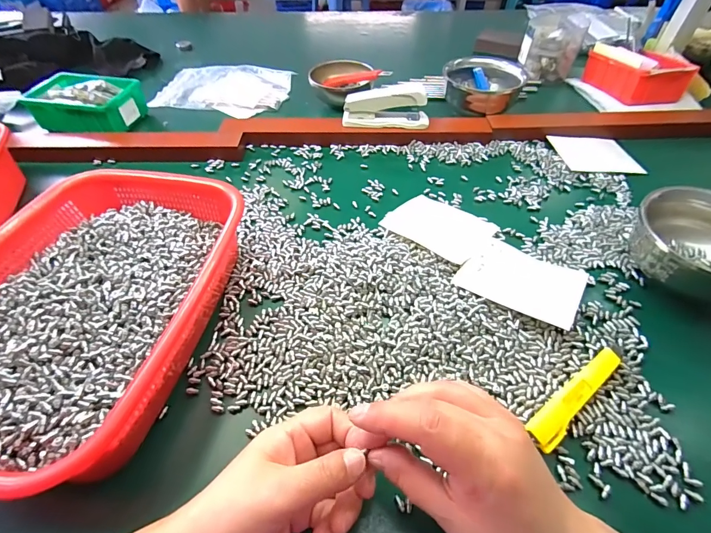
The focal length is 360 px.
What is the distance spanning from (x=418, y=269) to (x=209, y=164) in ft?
1.116

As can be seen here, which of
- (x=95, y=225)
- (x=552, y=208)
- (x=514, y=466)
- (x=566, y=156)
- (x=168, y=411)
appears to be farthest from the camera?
(x=566, y=156)

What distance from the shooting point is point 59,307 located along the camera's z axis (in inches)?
12.25

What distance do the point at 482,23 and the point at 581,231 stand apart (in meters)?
0.660

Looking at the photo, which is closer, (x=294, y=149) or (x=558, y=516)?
(x=558, y=516)

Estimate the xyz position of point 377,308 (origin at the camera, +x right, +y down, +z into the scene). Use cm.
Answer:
(2.1, 4.0, 35.4)

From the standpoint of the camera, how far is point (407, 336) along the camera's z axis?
0.329 metres

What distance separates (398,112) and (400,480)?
0.476 m

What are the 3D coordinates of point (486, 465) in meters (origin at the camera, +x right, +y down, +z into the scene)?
(0.062, 0.094, 0.172)

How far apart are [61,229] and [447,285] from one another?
402 millimetres

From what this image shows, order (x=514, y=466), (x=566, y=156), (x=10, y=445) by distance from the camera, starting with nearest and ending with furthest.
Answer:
(x=514, y=466) < (x=10, y=445) < (x=566, y=156)

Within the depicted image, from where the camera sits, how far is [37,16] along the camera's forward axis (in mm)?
814

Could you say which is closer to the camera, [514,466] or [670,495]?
[514,466]

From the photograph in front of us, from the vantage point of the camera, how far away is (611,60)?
23.65 inches

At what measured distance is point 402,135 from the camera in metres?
0.545

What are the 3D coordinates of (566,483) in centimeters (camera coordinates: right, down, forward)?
(14.9, 15.3, 25.8)

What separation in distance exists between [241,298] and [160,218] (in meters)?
0.124

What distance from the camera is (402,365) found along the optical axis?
0.312 meters

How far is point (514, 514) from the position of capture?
174 mm

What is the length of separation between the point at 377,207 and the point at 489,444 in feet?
1.081

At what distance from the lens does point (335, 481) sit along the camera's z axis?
7.98 inches

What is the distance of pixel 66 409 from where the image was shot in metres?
0.252

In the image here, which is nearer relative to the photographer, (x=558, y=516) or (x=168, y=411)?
(x=558, y=516)
